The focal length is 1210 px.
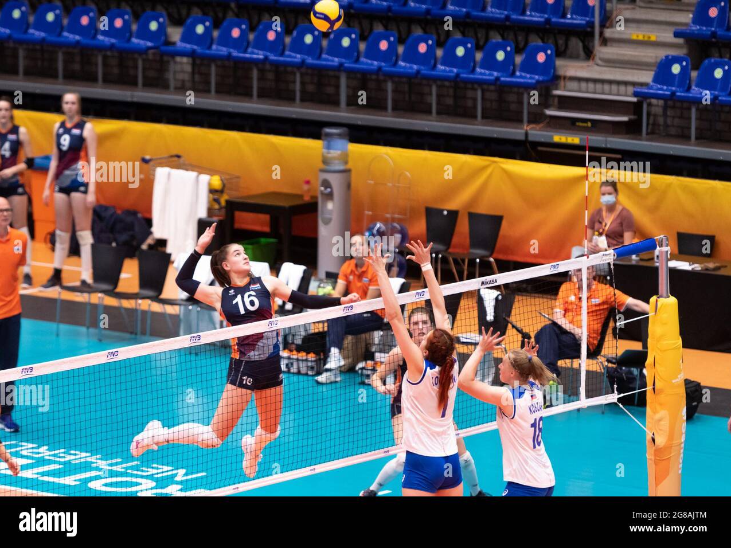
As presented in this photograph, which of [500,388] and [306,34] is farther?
[306,34]

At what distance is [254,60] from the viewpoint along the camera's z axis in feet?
64.6

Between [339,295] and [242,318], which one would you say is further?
[339,295]

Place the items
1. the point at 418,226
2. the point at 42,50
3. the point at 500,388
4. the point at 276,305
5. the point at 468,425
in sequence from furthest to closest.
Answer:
the point at 42,50 > the point at 418,226 > the point at 276,305 > the point at 468,425 > the point at 500,388

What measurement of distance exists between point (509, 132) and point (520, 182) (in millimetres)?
1396

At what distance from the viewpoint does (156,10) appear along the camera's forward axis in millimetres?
22773

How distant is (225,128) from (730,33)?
8.35m

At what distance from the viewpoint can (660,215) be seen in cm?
1513

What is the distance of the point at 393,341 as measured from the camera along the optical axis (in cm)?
1282

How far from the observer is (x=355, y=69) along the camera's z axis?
18.7 m

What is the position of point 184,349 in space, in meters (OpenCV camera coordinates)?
(-2.09, 0.87, 13.95)

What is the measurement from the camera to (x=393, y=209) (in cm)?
1680

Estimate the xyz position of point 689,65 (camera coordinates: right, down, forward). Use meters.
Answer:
(4.50, -2.90, 16.78)

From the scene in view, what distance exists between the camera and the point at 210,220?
51.9ft

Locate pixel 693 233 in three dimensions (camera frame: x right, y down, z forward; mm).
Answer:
(4053, -500, 14923)

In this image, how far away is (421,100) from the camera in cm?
1972

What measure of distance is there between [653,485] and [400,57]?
11.2 m

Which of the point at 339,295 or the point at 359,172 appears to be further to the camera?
the point at 359,172

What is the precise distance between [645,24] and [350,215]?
5.91 meters

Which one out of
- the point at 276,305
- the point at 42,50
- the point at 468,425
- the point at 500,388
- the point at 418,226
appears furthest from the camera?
the point at 42,50

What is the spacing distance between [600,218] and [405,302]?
5.66m

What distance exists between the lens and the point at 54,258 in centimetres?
1649

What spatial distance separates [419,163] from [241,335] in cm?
846
